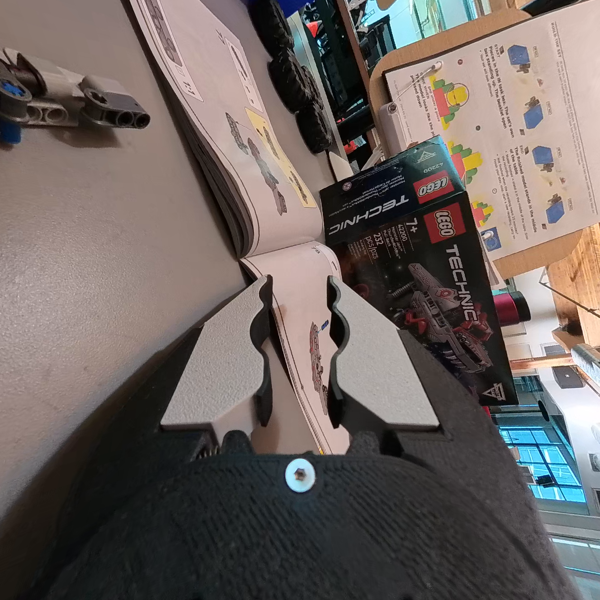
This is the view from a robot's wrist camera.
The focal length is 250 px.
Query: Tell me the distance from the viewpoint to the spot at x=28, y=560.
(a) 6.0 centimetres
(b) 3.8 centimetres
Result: (a) 6.0 centimetres
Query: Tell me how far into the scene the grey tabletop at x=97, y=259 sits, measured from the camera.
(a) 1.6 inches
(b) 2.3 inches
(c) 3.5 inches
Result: (c) 3.5 inches
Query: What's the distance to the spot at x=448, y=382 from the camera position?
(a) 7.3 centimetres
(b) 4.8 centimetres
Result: (a) 7.3 centimetres
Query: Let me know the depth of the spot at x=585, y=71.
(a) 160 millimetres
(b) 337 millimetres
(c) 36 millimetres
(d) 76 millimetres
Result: (b) 337 millimetres
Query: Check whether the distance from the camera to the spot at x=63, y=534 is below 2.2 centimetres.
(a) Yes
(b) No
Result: (b) No
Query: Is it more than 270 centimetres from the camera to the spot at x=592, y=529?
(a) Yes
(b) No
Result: (a) Yes
